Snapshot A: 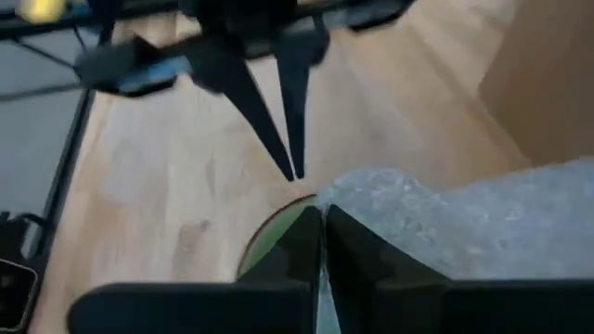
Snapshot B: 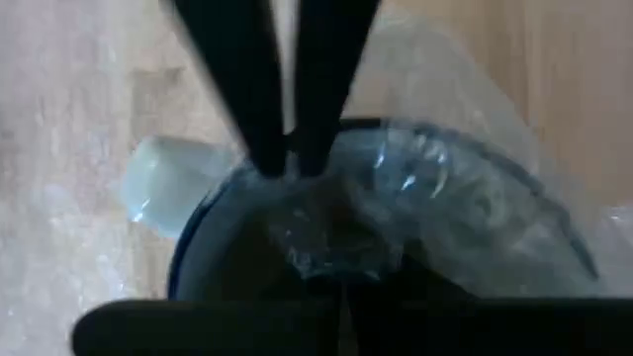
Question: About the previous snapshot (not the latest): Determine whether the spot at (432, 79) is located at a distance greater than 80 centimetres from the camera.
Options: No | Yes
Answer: No

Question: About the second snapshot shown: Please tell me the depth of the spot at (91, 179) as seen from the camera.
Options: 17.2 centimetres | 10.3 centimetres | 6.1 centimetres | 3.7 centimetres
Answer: 17.2 centimetres

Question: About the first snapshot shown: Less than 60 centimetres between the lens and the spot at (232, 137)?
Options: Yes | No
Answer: Yes

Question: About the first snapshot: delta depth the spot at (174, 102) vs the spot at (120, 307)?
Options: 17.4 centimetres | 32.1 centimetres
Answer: 32.1 centimetres

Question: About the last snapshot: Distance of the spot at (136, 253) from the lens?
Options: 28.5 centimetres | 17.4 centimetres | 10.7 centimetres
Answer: 17.4 centimetres

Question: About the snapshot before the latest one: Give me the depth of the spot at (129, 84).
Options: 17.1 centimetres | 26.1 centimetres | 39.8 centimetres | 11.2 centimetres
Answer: 17.1 centimetres

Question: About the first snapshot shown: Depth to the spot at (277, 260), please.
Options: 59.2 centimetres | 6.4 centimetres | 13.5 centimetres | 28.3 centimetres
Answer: 6.4 centimetres

